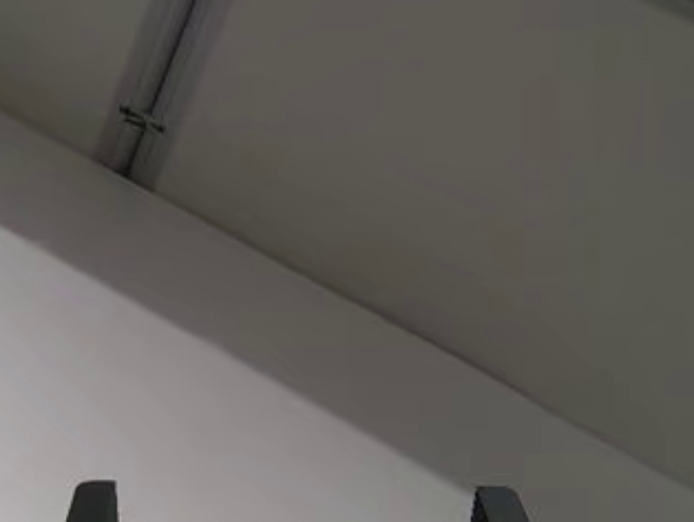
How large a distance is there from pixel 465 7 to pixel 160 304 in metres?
0.348

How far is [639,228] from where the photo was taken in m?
0.766

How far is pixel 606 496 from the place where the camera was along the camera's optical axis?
74.3cm

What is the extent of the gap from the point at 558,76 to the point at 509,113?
0.159 ft

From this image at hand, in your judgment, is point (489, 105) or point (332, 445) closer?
point (332, 445)

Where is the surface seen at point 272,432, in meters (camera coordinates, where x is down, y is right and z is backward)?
(0.118, -0.052, -0.595)

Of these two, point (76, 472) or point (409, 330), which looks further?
point (409, 330)

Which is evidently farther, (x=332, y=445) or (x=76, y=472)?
(x=332, y=445)

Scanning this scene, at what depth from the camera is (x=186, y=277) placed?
730 millimetres

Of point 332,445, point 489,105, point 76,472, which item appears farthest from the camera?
point 489,105

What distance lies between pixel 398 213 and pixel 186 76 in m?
0.234

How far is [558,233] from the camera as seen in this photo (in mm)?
782

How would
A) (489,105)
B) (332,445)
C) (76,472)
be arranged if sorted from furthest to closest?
(489,105), (332,445), (76,472)

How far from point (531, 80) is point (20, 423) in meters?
0.491

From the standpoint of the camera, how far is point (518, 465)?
28.18 inches

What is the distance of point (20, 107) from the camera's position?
0.847 m

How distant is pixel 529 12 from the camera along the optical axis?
724 mm

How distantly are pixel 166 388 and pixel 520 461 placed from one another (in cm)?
30.9

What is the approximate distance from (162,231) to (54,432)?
32.0 centimetres

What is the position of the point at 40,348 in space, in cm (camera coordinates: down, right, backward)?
(5.8, -20.1, -55.2)

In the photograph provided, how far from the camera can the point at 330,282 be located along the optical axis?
84.5 cm

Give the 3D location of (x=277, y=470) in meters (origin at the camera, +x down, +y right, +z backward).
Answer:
(0.136, -0.046, -0.563)

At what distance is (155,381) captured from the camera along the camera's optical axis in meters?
0.580
